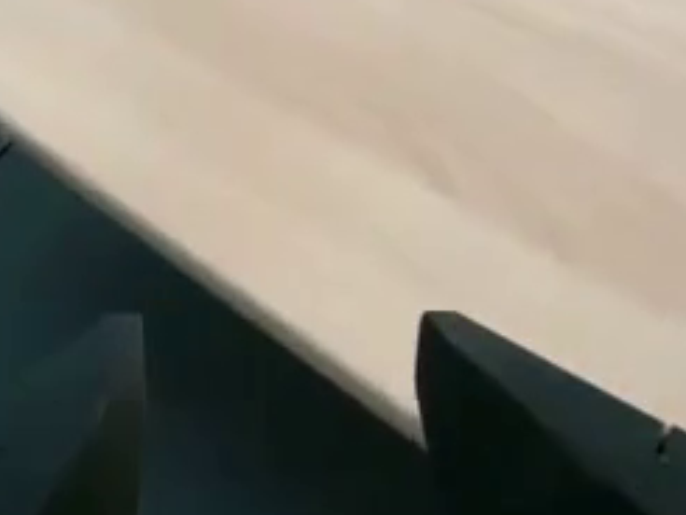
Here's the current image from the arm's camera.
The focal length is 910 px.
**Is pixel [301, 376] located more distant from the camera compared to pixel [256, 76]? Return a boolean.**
True

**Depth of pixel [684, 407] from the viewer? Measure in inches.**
7.0 in.

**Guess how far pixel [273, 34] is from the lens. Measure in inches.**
10.1 in.

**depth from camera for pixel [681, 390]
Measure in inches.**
7.1 in.

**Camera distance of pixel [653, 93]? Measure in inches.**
8.8 in.

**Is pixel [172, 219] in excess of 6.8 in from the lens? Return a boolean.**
True

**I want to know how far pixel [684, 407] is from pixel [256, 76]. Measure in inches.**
5.2 in.

